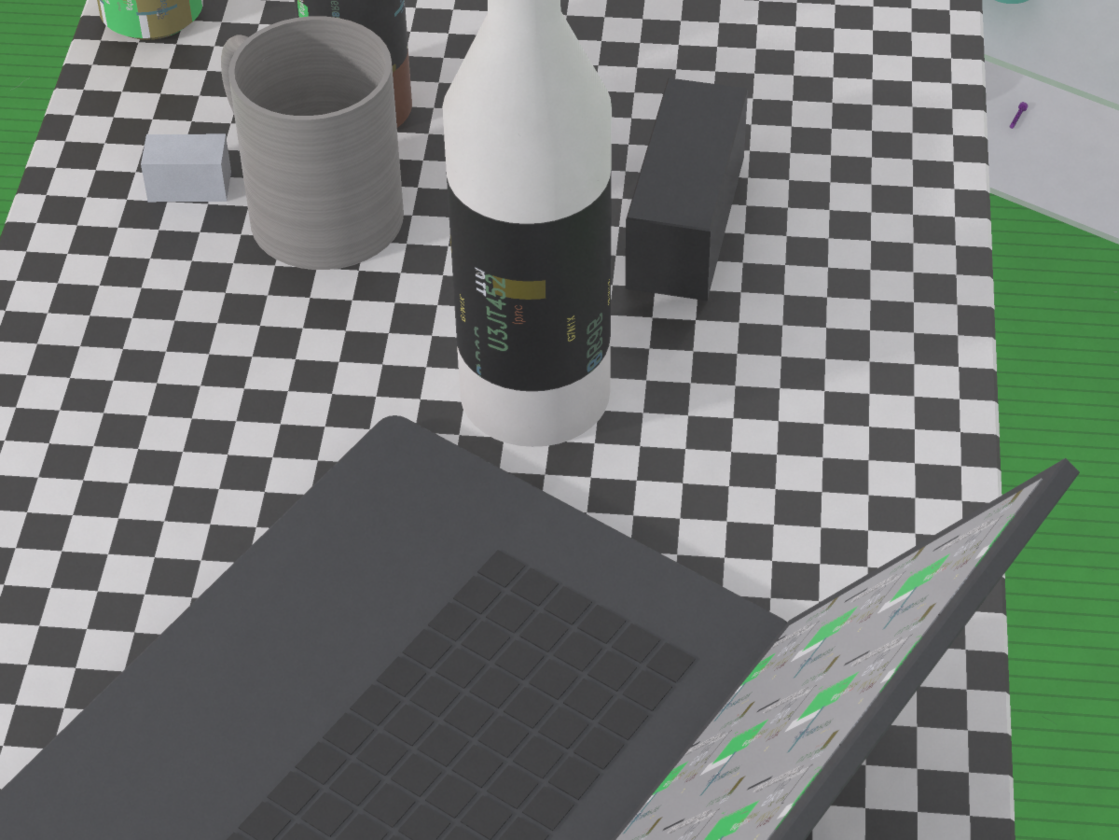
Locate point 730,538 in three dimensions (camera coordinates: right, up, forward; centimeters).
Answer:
(8.2, -5.6, 115.1)

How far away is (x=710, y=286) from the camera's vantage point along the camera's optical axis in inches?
49.66

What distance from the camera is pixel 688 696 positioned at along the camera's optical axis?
1.074 m

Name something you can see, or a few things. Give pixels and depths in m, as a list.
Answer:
- block (186, 167): 1.299 m

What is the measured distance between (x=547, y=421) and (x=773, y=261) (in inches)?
6.99

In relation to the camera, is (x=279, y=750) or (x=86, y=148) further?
(x=86, y=148)

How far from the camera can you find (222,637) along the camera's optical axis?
1099 mm

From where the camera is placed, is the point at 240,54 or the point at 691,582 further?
the point at 240,54

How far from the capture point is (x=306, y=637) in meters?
1.099

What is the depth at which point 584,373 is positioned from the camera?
1.167 metres

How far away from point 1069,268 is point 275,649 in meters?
1.479

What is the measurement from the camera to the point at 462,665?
1086mm

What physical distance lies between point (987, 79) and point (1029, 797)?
0.915 m

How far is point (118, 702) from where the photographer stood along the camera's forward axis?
1076 millimetres

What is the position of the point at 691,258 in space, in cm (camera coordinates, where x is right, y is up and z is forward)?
(6.8, 8.3, 123.9)

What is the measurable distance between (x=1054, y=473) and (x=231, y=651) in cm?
39.0

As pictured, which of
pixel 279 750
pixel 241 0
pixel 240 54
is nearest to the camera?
pixel 279 750

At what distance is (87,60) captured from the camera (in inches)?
55.18
